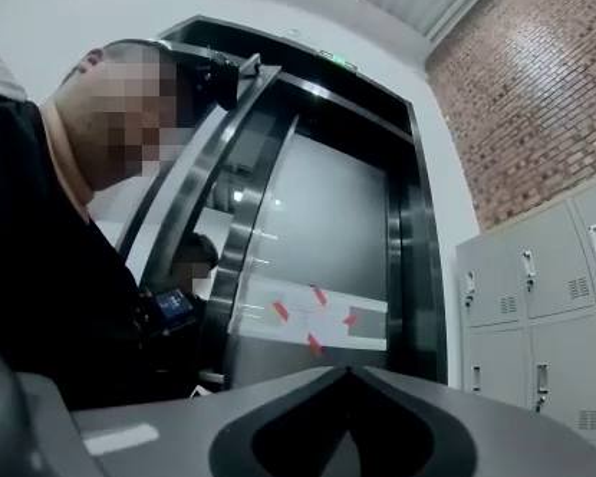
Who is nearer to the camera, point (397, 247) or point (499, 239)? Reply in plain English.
Point (499, 239) is closer to the camera.

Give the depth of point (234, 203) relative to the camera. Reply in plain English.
Looks like 98.9 cm.

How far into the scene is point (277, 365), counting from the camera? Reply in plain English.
Looks like 74.4 cm.

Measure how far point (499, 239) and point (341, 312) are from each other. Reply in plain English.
It comes to 78.4 cm.

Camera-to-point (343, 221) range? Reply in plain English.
It's roughly 110.9 cm from the lens.

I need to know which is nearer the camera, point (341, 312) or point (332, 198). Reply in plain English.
Point (341, 312) is the nearer one.

